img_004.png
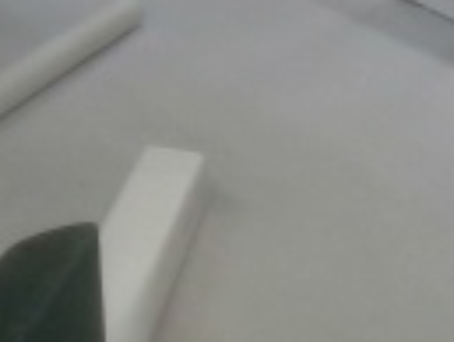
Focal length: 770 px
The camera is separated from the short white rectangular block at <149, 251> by 19.1 cm.
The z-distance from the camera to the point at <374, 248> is 22.2 cm.
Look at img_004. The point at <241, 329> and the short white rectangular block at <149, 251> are 3.2 cm apart.
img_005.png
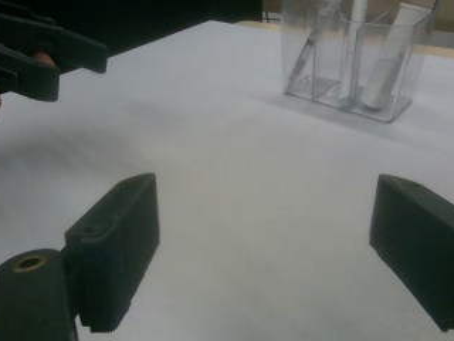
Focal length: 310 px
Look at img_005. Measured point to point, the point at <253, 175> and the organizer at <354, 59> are 14.1 cm apart.
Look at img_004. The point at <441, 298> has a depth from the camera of 20.7 cm.
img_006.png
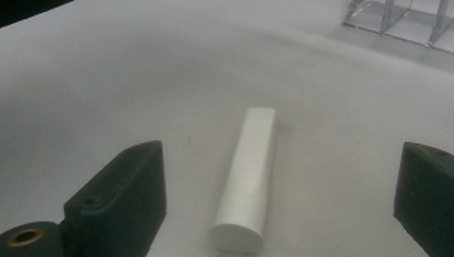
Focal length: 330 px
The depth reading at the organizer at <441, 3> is 23.2 cm.
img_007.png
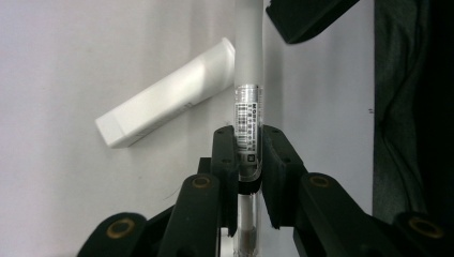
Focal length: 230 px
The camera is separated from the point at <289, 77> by 14.8 cm.
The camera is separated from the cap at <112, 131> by 13.0 cm.
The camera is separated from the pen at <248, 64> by 8.1 cm.
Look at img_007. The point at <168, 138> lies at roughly 14.8 cm from the camera.
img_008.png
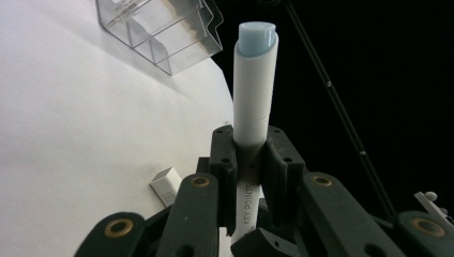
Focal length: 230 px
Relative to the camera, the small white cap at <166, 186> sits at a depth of 20.4 cm.
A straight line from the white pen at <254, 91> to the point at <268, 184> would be 3.7 cm long.
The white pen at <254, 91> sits 8.0 cm from the camera.
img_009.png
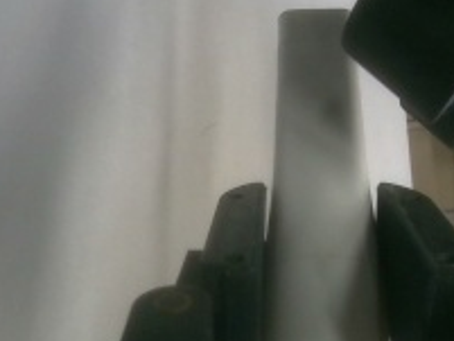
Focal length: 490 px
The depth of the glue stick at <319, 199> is 8.1 cm.
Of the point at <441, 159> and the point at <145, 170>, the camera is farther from the point at <441, 159>.
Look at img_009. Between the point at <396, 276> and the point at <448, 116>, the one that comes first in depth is the point at <396, 276>.
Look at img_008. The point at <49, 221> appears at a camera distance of 12.3 cm.
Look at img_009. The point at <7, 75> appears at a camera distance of 12.4 cm.
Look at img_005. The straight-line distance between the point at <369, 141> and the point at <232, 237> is 15.5 cm.
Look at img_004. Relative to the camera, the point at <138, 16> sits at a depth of 31.0 cm.
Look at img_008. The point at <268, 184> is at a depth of 9.2 cm.
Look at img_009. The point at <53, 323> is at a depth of 12.2 cm.
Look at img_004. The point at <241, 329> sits 19.9 cm from the camera.
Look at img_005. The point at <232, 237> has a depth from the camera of 20.5 cm.
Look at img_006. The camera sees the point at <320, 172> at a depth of 18.7 cm.
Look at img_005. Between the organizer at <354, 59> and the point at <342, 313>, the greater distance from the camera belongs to the organizer at <354, 59>.
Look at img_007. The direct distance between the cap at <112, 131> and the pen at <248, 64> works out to 9.0 cm.
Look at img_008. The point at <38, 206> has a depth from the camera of 12.0 cm.
